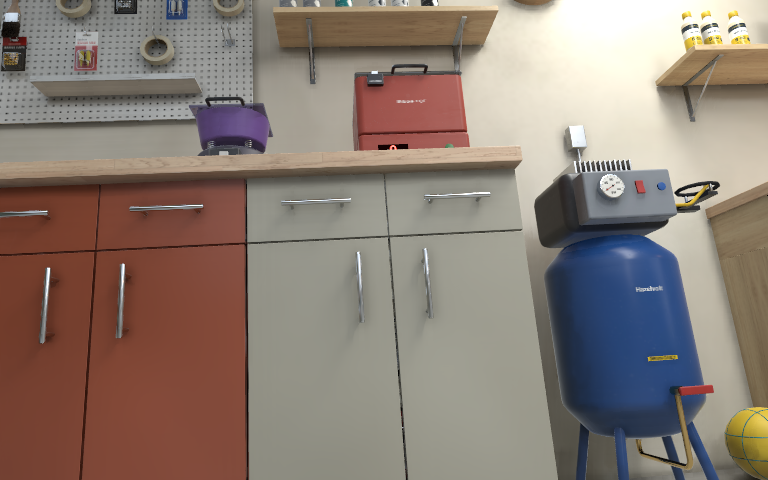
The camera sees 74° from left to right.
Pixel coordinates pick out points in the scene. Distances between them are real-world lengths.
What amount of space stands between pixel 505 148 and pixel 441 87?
30.3 centimetres

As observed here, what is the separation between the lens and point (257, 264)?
1153 millimetres

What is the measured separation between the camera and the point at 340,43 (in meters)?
1.968

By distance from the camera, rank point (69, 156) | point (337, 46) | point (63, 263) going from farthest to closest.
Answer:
point (337, 46), point (69, 156), point (63, 263)

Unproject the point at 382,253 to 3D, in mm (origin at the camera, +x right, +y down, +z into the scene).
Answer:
(-3, 31, 1181)

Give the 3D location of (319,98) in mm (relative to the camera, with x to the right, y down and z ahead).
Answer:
(-242, -530, 1926)

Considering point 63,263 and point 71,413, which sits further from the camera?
point 63,263

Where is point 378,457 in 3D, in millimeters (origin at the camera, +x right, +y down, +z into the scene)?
(-11, 454, 1073)

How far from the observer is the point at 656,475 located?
168.6cm

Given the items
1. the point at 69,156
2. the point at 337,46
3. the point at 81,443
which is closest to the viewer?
the point at 81,443

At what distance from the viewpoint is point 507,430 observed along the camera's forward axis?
110.6cm

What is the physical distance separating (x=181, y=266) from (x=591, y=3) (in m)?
1.942

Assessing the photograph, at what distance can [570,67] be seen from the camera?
204.5cm

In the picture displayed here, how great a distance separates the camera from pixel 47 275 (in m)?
1.069

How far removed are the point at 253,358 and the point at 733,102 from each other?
210.0 centimetres

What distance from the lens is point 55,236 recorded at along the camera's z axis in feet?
3.718

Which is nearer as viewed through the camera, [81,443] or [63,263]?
[81,443]

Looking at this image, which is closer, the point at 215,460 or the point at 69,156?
the point at 215,460

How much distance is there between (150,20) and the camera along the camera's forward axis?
1927 millimetres

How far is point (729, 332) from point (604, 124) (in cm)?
87.7

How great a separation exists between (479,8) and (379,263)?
1162 millimetres

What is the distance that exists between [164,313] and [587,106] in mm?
1696

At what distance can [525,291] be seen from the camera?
118.6 cm
